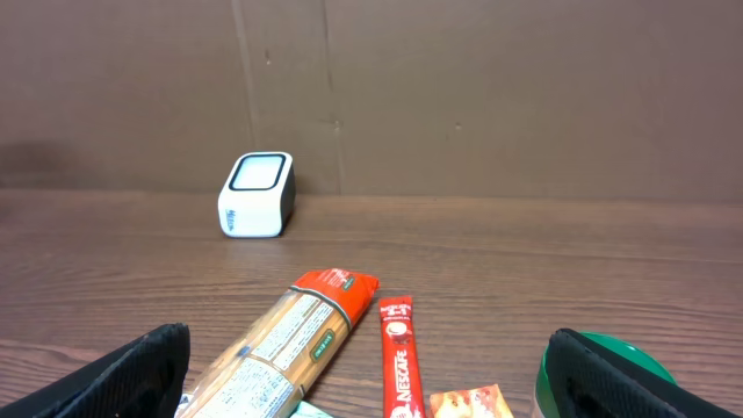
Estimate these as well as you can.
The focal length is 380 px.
> A robot must reject the incorrect claim about distance to the camera. Which does it reject: the white barcode scanner is nearer or the long pasta packet located at (x=253, y=383) is nearer?
Options: the white barcode scanner is nearer | the long pasta packet is nearer
the white barcode scanner is nearer
> Where would the white barcode scanner land, top or bottom, once the image is given a quarter-turn counterclockwise?
Options: bottom | top
bottom
> Is `depth(the white barcode scanner) - depth(the long pasta packet located at (x=253, y=383))` positive or negative?
Options: negative | positive
positive
> Which side, right or left, should the arm veer to deliberately nudge the long pasta packet located at (x=253, y=383)?
Options: left | right
left
